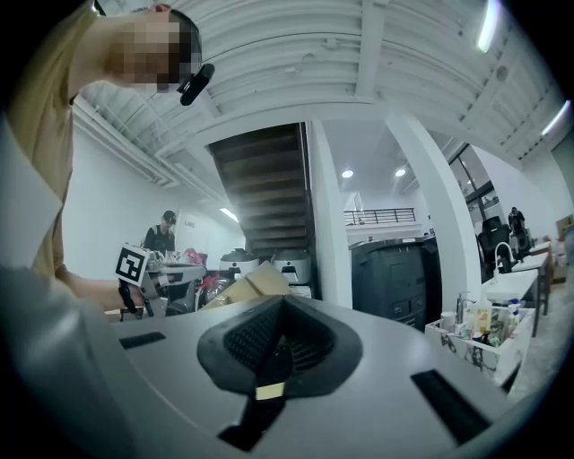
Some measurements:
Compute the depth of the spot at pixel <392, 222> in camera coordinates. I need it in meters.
I'd estimate 5.73m.

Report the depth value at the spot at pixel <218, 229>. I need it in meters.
Approximately 3.89m.

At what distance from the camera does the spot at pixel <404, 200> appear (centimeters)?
Somewhere near 588cm.

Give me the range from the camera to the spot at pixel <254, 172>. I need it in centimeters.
Estimated at 198cm.

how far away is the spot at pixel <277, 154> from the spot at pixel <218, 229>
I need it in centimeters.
roughly 306cm

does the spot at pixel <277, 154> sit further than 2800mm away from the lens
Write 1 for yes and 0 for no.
0

